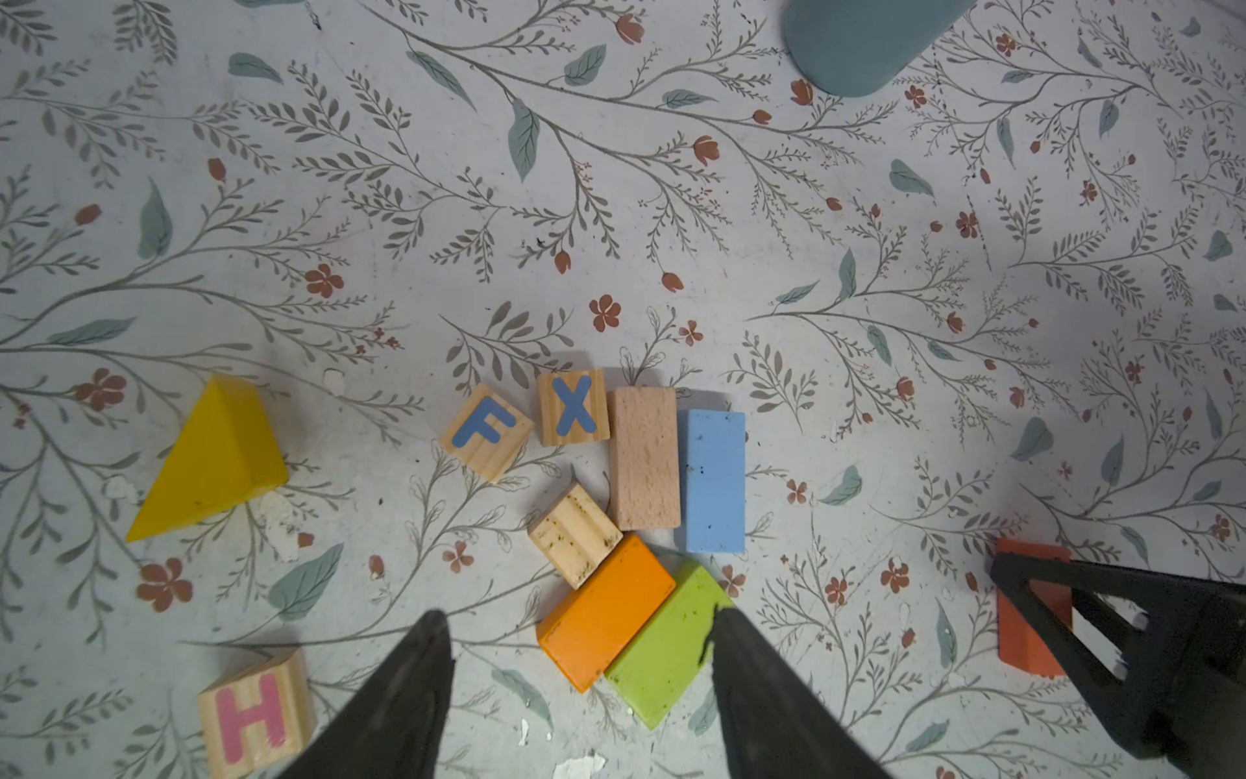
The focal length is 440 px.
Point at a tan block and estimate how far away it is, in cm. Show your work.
Position in the image: (644, 458)
Edge pixels: (609, 458), (679, 458)
Size in pixels = 679 - 609 = 70 px
Physical size ≈ 3.2 cm
Distance = focal length * physical size / size in pixels = 440 * 3.2 / 70 = 20.1 cm
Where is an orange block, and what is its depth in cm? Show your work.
Position in the image: (607, 611)
Edge pixels: (580, 586), (633, 638)
Size in pixels = sqrt((633 - 580)^2 + (638 - 586)^2) = 74 px
Physical size ≈ 3.1 cm
Distance = focal length * physical size / size in pixels = 440 * 3.1 / 74 = 18.4 cm
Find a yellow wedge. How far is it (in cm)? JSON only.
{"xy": [209, 458], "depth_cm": 15.2}
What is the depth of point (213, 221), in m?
0.189
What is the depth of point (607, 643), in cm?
18.4
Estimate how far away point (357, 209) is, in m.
0.200
